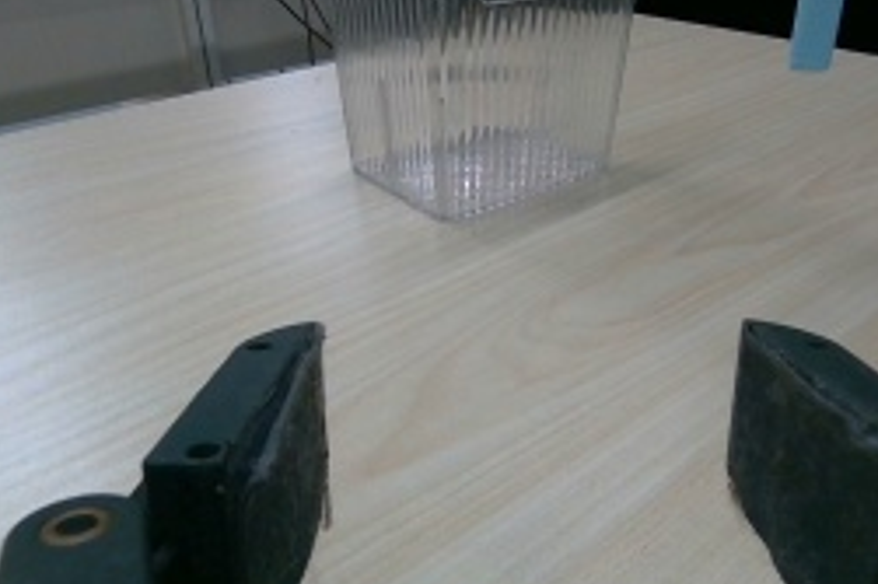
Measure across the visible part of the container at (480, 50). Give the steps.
Actual size ≈ 12.6 cm
Edge pixels: (334, 61), (624, 61)
Size in pixels = 624 − 334 = 290 px
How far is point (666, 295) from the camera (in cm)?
26.8
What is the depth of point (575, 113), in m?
0.328
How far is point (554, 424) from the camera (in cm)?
20.9
